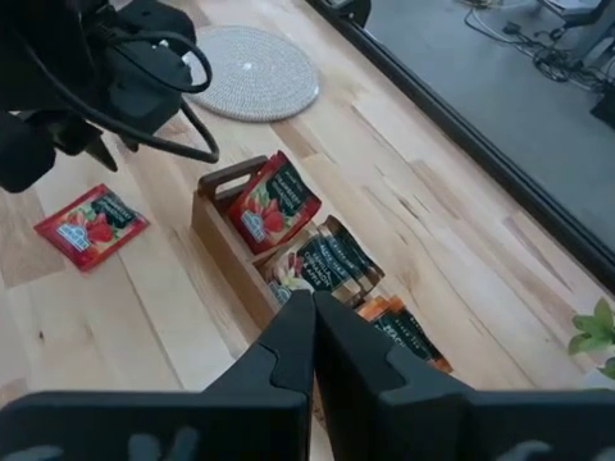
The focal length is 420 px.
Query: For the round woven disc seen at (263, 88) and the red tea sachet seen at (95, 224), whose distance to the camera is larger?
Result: The round woven disc is farther.
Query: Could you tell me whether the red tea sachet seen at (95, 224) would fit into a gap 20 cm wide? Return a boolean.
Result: True
